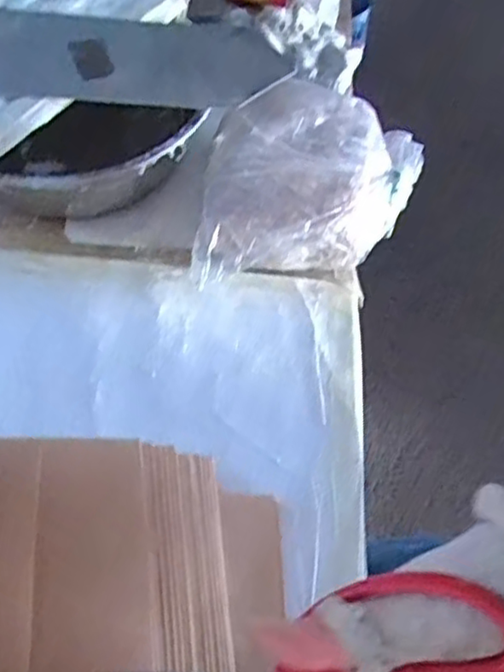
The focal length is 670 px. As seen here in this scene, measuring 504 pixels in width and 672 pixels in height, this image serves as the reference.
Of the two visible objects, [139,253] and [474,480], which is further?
[474,480]

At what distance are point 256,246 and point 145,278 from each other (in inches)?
3.46

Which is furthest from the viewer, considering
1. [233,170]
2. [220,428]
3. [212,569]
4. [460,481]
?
[460,481]

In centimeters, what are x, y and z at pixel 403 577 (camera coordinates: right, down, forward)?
(5.5, 8.8, 24.1)

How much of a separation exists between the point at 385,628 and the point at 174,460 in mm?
191

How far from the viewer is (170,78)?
50.4 centimetres

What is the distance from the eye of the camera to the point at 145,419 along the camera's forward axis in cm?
44.2

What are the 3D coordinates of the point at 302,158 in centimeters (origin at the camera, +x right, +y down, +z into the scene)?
(3.7, -12.8, 49.2)

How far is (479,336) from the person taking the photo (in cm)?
141.7

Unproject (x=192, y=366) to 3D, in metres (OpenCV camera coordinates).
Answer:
(-0.041, 0.021, 0.464)

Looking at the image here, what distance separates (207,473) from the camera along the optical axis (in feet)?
1.329

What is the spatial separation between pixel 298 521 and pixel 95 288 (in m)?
0.224

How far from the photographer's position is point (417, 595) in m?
0.236

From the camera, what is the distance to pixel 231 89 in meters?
0.503

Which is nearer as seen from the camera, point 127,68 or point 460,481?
point 127,68

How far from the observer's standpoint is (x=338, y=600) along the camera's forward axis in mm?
245

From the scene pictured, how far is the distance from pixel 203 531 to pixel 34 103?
1.045 ft

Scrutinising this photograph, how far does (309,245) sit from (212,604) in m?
0.251

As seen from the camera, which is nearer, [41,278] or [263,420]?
[263,420]

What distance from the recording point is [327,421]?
0.445m

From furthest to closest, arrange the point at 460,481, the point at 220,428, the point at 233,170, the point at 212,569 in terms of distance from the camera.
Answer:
the point at 460,481
the point at 233,170
the point at 220,428
the point at 212,569

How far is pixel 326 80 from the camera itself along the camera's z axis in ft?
2.001

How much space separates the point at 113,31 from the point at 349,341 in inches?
11.74
